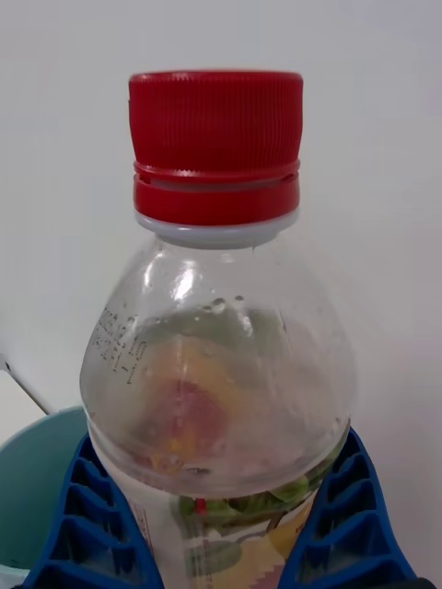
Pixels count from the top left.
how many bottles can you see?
there is one bottle.

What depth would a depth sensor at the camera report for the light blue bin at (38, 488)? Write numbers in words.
thirty-six centimetres

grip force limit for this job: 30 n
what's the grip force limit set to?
the grip force limit is 30 n.

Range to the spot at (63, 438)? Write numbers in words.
thirty-six centimetres

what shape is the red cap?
a short cylinder with ridged sides

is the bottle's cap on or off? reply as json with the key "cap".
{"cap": "on"}

